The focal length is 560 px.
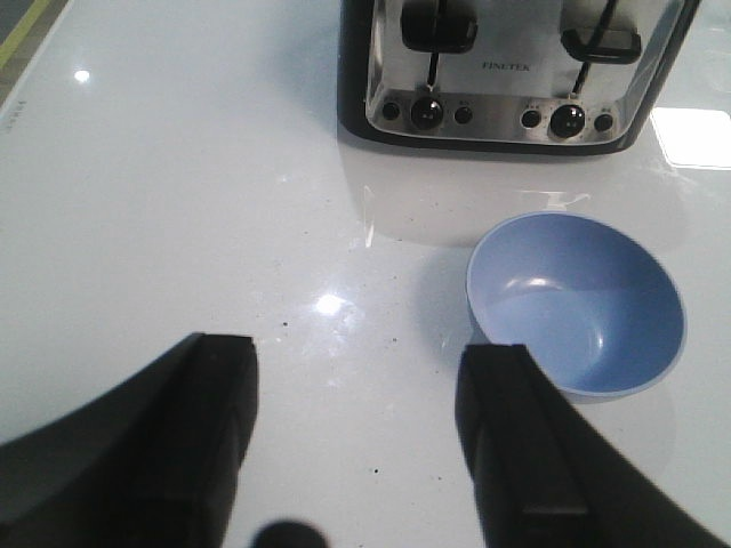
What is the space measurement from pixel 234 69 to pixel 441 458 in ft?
1.37

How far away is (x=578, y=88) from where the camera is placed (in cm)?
44.1

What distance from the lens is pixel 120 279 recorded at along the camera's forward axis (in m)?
0.41

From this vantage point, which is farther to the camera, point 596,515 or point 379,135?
point 379,135

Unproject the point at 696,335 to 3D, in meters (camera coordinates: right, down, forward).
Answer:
(0.235, 0.062, 0.402)

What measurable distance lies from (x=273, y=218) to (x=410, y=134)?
0.442 ft

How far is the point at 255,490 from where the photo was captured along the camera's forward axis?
0.33m

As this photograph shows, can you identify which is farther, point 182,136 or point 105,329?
point 182,136

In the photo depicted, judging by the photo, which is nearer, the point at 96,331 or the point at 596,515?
the point at 596,515

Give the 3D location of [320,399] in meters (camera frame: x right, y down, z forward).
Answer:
(-0.030, 0.097, 0.363)

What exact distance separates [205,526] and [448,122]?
0.42 meters

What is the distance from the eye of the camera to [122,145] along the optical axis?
19.43 inches

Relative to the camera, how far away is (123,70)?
557 mm

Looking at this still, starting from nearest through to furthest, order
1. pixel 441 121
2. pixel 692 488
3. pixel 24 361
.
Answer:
pixel 692 488 < pixel 24 361 < pixel 441 121

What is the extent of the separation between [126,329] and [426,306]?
0.691ft

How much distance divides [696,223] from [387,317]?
27.3 cm

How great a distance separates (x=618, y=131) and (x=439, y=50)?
0.18 m

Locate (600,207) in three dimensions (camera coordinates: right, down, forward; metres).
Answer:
(0.196, -0.035, 0.471)

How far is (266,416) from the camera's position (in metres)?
0.35

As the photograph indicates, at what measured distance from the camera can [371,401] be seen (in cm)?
36.3

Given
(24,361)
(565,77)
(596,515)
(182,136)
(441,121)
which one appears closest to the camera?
(596,515)

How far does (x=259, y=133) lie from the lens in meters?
0.51

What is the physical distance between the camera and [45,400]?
0.36 metres
